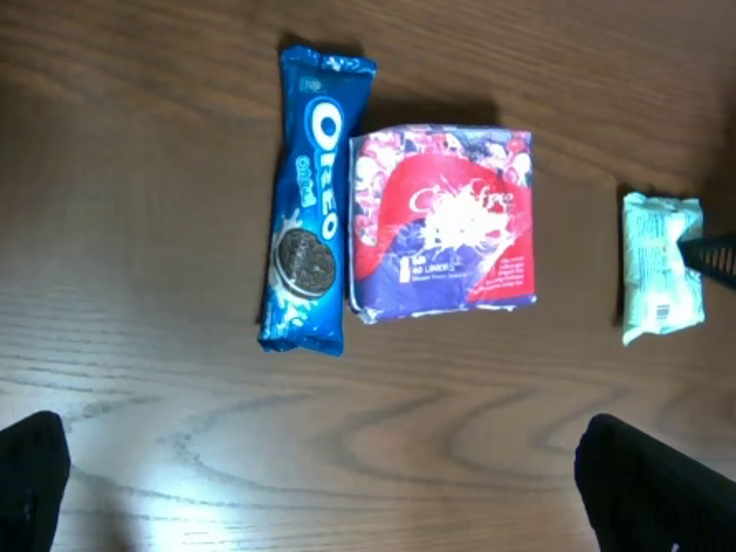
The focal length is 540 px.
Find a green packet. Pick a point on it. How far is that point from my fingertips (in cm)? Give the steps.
Where the fingertips would meet: at (313, 446), depth ≈ 9.5 cm
Green packet: at (662, 220), depth ≈ 45.6 cm
Forward = object depth - fingertip depth = 45.6 - 9.5 = 36.1 cm
Right of the fingertips ≈ 29.5 cm
Down from the fingertips ≈ -6.4 cm
Straight-line distance = √(forward² + right² + down²) = √(36.1² + 29.5² + (-6.4)²) = 47.1 cm
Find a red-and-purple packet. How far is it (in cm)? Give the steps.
Location: (440, 177)
Edge pixels: (440, 125), (443, 310)
Apparent size = √((443 - 440)² + (310 - 125)²) = 185 px
Real size ≈ 11.9 cm
Distance from the camera = focal length · real size / apparent size = 540 · 11.9 / 185 = 34.7 cm
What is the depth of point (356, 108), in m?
0.345
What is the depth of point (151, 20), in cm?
32.6
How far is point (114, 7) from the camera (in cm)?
31.8
